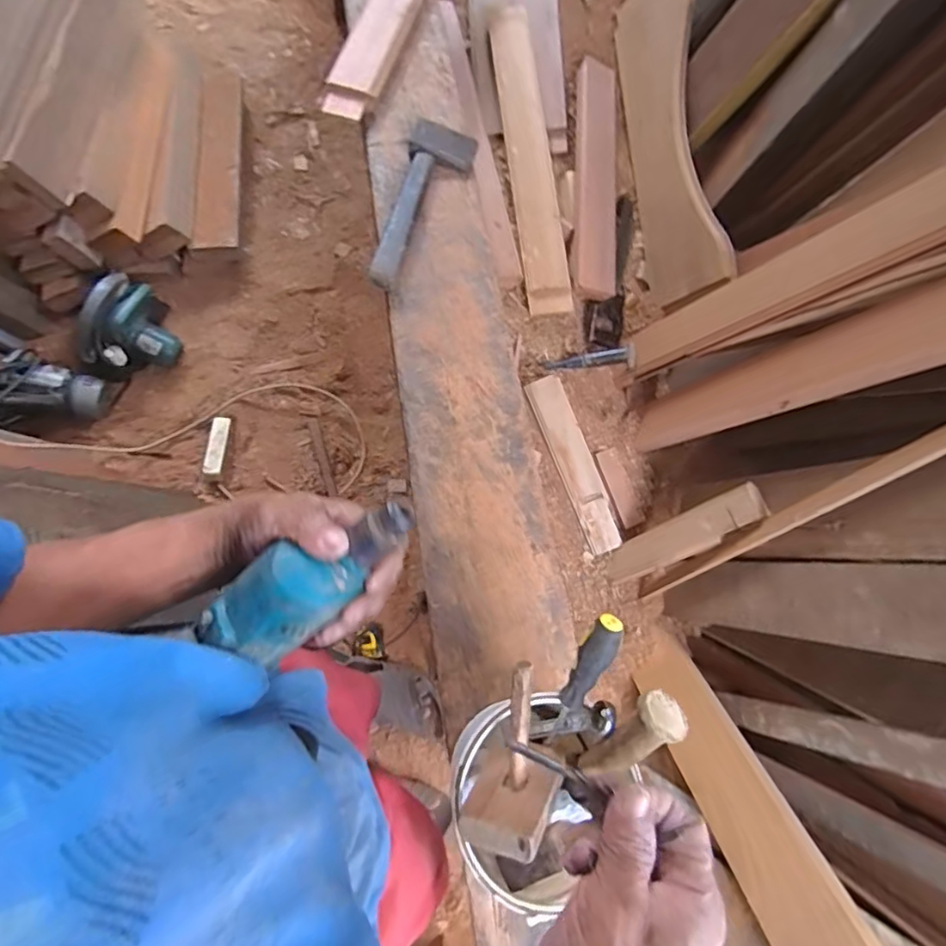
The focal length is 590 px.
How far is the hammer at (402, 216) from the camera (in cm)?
95.5
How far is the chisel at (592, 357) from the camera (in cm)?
116.3
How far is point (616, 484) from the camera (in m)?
1.170
